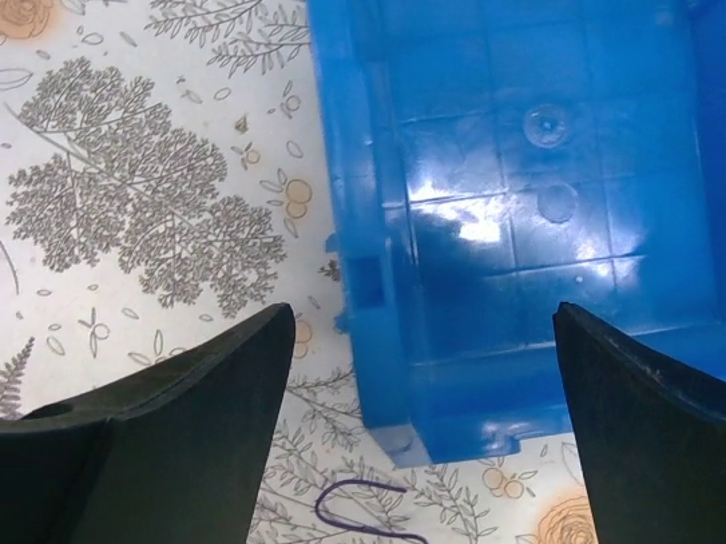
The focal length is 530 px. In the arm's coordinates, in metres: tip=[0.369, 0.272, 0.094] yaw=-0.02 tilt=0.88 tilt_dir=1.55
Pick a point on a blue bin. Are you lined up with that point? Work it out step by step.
Blue bin: at (534, 190)
Going straight down, the gripper lands at: (425, 295)
Error right in the picture ≈ 0.045 m
Error up in the picture ≈ 0.045 m
Picture right, in the arm's axes = (cos(yaw), sin(yaw)) = (cos(-0.02), sin(-0.02)) = (1.000, -0.020)
Picture up, in the arm's axes = (-sin(yaw), cos(yaw)) = (0.020, 1.000)
Move = error right × picture right + error up × picture up = 0.045 × (1.000, -0.020) + 0.045 × (0.020, 1.000) = (0.046, 0.044) m
New position = tip + move = (0.369, 0.272) + (0.046, 0.044) = (0.415, 0.316) m
Distance to move = √(0.046² + 0.044²) = 0.064 m
Lined up (within 0.02 m)? 0.064 ≥ 0.02, so no
